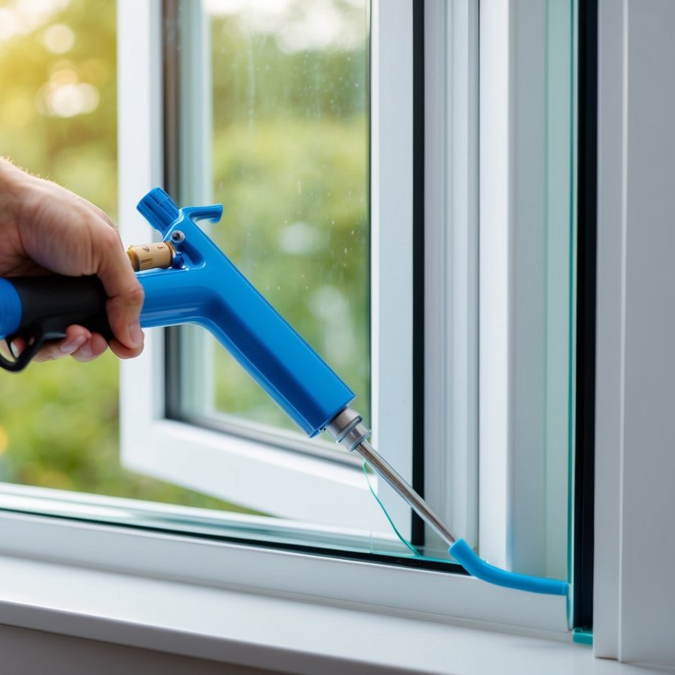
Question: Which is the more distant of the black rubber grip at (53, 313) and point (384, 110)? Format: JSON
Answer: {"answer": "point (384, 110)"}

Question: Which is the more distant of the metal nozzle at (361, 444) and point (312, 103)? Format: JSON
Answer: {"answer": "point (312, 103)"}

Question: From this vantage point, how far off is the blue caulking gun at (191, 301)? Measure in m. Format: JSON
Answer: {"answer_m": 0.785}

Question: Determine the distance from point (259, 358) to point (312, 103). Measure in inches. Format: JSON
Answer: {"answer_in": 14.8}

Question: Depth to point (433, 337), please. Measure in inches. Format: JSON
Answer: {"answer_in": 34.8}

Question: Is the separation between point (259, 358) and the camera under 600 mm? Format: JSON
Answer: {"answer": false}

